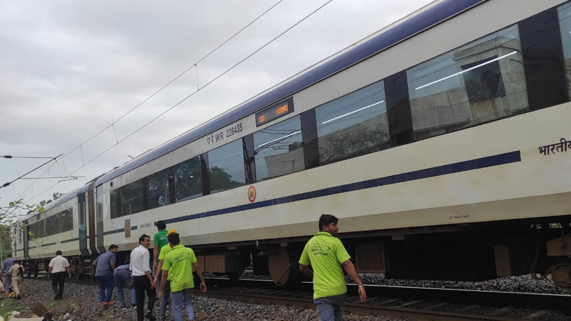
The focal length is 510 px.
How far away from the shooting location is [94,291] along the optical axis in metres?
15.0

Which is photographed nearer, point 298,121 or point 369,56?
point 369,56

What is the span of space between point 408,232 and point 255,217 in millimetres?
3379

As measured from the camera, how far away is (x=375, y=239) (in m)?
7.29

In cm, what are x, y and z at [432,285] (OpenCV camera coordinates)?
(277, 235, 953)

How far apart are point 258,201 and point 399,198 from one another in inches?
129

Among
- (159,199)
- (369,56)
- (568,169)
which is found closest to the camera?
(568,169)

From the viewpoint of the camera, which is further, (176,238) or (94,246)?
(94,246)

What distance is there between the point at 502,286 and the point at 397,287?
1.78 meters

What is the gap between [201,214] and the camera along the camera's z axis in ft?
35.0

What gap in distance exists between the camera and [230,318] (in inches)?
306

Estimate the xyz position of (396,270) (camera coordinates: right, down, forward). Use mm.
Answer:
(1591, 1580, 7289)

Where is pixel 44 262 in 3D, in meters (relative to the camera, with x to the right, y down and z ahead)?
(-12.08, 5.13, 25.41)

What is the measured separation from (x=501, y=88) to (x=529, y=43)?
1.69 feet

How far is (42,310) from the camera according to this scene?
10453 mm

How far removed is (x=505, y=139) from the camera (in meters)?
5.10

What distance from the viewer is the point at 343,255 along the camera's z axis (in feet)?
15.5

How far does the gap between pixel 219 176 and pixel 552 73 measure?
265 inches

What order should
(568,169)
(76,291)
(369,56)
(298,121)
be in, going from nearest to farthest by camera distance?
(568,169), (369,56), (298,121), (76,291)

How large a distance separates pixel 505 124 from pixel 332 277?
91.8 inches

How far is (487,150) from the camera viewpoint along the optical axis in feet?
17.2

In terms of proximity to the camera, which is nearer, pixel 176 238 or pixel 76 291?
pixel 176 238

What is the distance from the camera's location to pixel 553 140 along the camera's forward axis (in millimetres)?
4688
